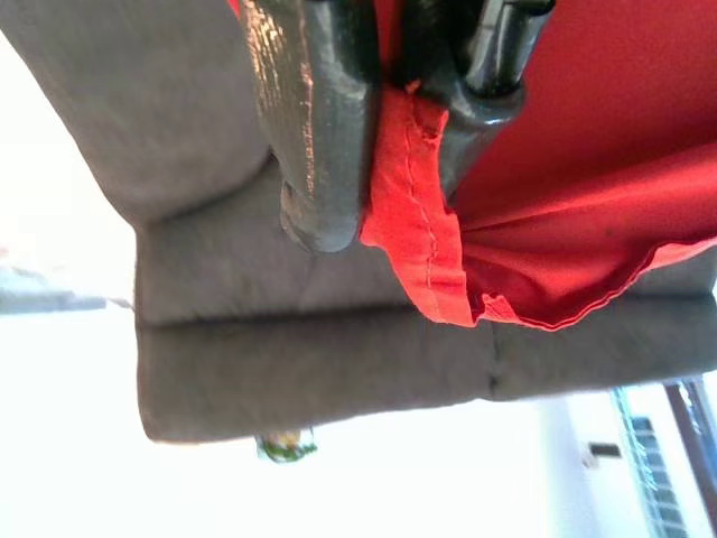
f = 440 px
Q: In this picture, how far from the camera is the surface at (x=126, y=47)?
(A) 9.4 inches (B) 17.0 inches
A: B
Q: In this picture, how far from the camera is the surface at (x=306, y=196)?
(A) 4.6 inches (B) 2.7 inches
A: B
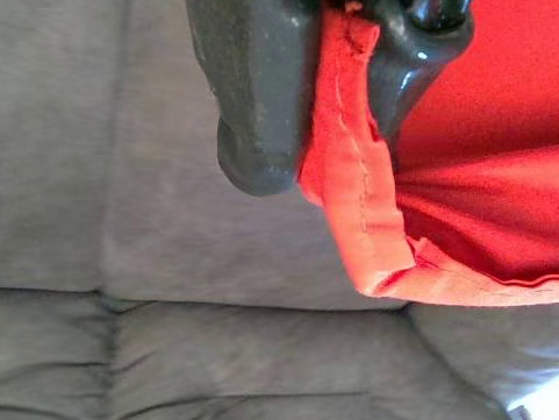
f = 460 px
Q: In this picture, how far from the camera is the surface at (x=83, y=372)?
(A) 50.3 inches (B) 24.2 inches
A: B
Q: In this picture, how far from the camera is the surface at (x=80, y=92)?
(A) 7.7 inches (B) 33.8 inches (C) 3.7 inches (D) 16.2 inches
A: D
